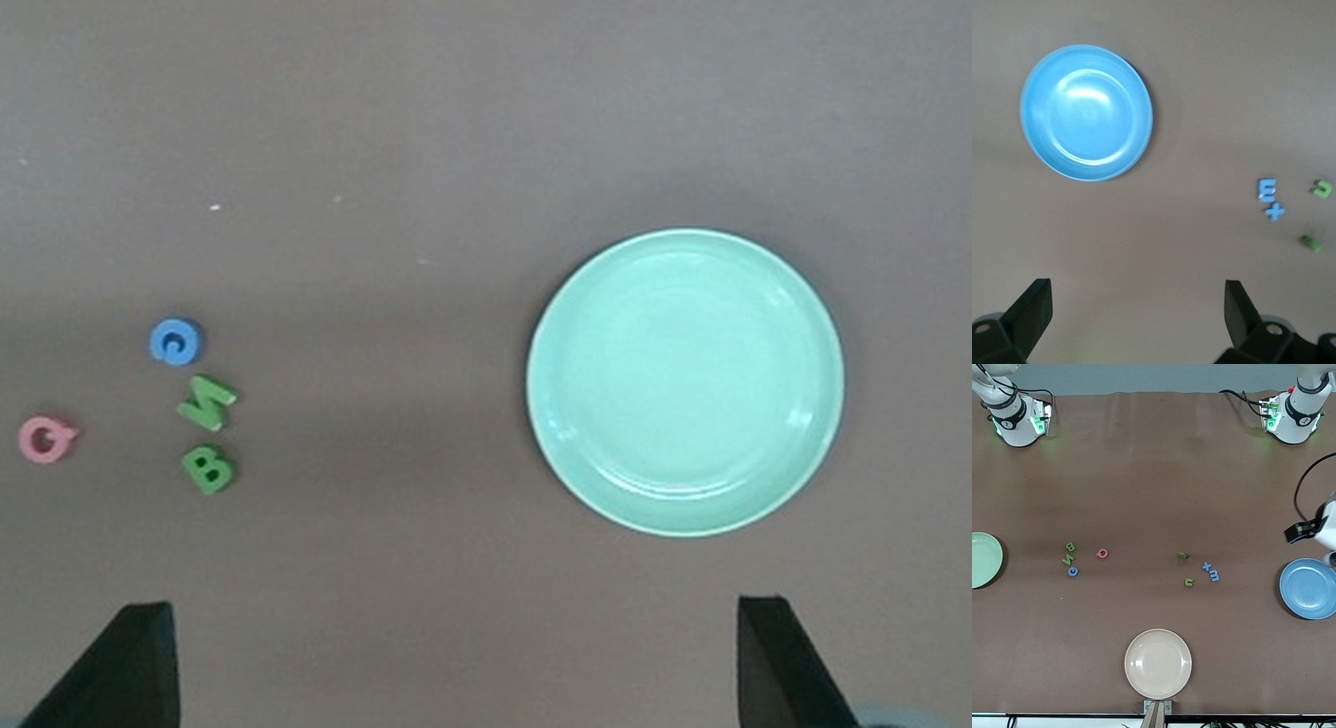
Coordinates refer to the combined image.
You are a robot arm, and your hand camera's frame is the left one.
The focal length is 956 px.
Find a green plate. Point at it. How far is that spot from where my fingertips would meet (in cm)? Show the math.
Where the fingertips would meet: at (457, 616), depth ≈ 16.4 cm
Green plate: at (685, 379), depth ≈ 62.2 cm
Ahead = object depth - fingertip depth = 62.2 - 16.4 = 45.8 cm
Right of the fingertips ≈ 11.8 cm
Down from the fingertips ≈ 1.2 cm
Total distance = √(ahead² + right² + down²) = √(45.8² + 11.8² + 1.2²) = 47.3 cm
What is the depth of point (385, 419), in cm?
63.7
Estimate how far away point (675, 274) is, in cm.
61.7
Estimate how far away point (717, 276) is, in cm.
61.5
